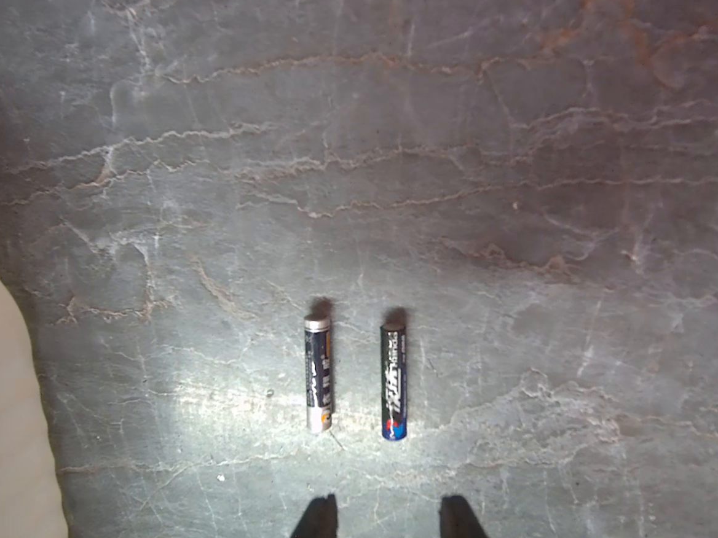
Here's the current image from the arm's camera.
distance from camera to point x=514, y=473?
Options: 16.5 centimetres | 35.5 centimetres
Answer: 16.5 centimetres
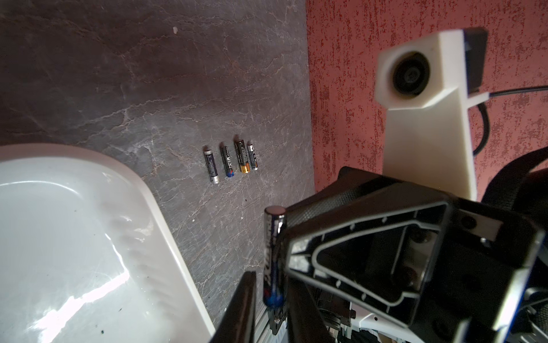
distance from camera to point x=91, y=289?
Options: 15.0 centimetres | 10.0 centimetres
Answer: 15.0 centimetres
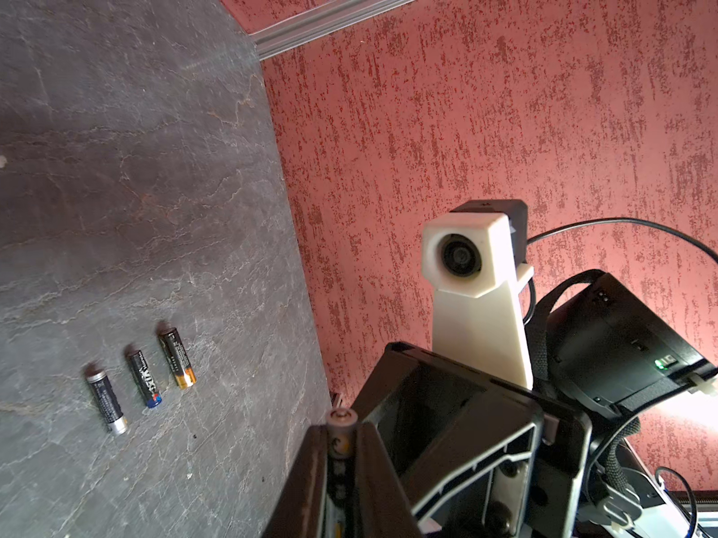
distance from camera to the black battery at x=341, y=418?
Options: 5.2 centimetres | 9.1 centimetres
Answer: 9.1 centimetres
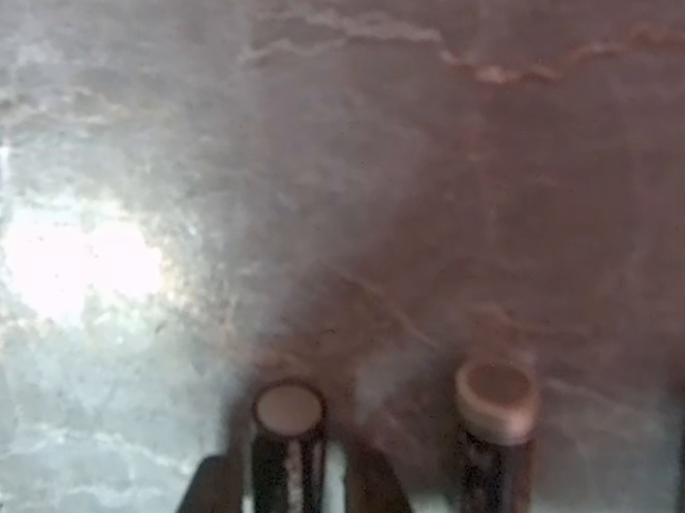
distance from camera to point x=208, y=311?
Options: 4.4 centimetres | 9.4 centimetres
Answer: 9.4 centimetres
